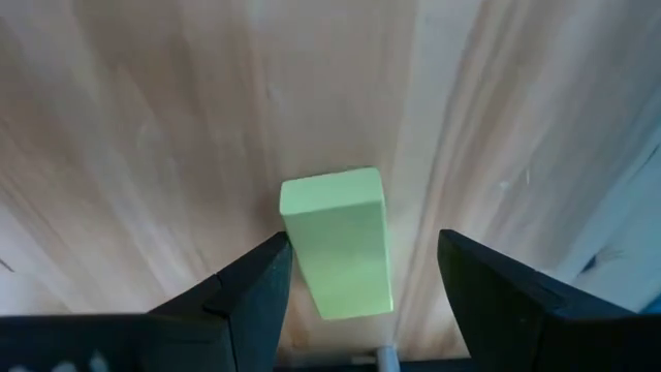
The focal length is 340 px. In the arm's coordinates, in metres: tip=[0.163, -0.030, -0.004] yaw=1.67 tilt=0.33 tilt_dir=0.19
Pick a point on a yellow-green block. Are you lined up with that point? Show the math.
Yellow-green block: pixel (338, 243)
Spot straight below the gripper: (369, 243)
Error right in the image ≈ -0.011 m
Error up in the image ≈ 0.005 m
Image right, in the arm's axes = (cos(yaw), sin(yaw)) = (cos(1.67), sin(1.67)) = (-0.099, 0.995)
Image up, in the arm's axes = (-sin(yaw), cos(yaw)) = (-0.995, -0.099)
Move = error right × image right + error up × image up = -0.011 × (-0.099, 0.995) + 0.005 × (-0.995, -0.099) = (-0.004, -0.011) m
Goal = tip + move = (0.163, -0.030) + (-0.004, -0.011) = (0.159, -0.041) m
Length of the move = √((-0.004)² + (-0.011)²) = 0.012 m
Lined up (within 0.02 m)? 0.012 < 0.02, so yes
